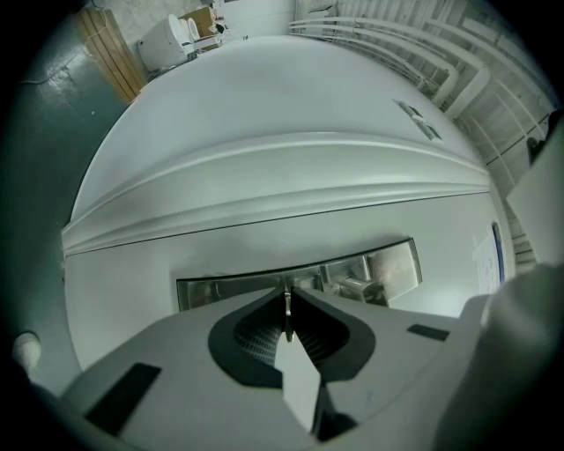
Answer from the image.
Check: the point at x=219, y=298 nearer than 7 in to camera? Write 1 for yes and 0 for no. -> 1
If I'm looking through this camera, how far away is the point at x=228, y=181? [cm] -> 16.0 cm
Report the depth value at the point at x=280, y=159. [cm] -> 16.3 cm
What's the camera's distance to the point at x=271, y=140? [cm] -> 16.3 cm
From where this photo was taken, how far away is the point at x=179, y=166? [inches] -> 6.1 in
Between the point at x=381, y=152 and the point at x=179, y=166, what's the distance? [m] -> 0.309 m
